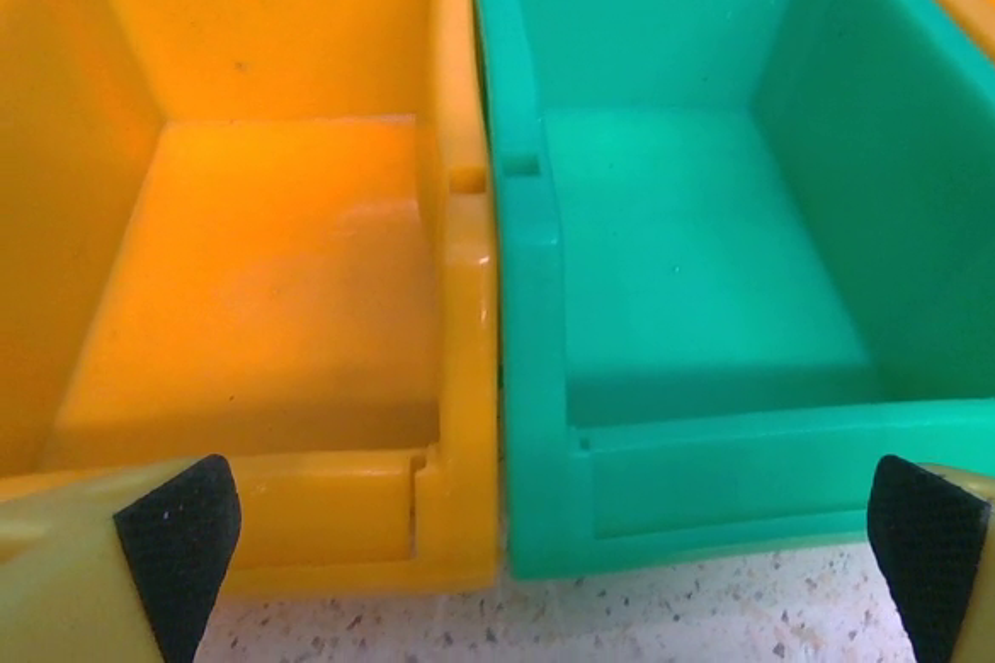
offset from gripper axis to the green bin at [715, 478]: right: 1.2 in and down: 0.9 in
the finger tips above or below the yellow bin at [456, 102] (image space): below
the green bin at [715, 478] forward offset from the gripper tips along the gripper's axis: 1.0 in
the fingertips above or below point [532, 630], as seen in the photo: above
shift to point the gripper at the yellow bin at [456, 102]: left: 0.8 in and up: 1.5 in
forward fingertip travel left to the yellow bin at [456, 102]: 2.8 in
